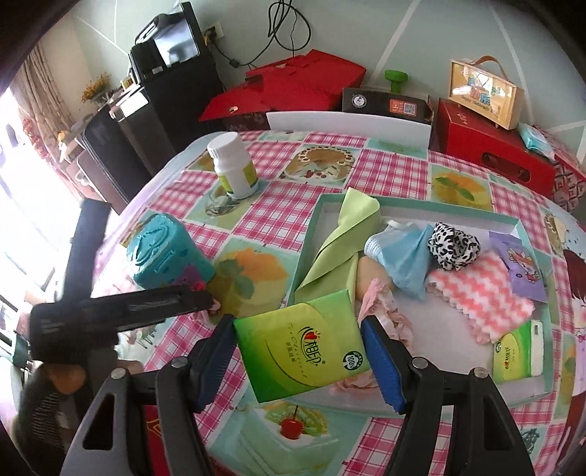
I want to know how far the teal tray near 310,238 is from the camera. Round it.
10 in

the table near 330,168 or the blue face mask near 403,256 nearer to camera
the blue face mask

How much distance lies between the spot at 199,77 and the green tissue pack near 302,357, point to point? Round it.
36 in

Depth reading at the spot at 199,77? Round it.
22 in

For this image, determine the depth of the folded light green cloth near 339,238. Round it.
9 in

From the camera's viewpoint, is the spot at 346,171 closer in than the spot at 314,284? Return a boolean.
false

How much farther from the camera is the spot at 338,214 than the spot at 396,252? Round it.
3 in

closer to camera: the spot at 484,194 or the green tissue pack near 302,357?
the green tissue pack near 302,357

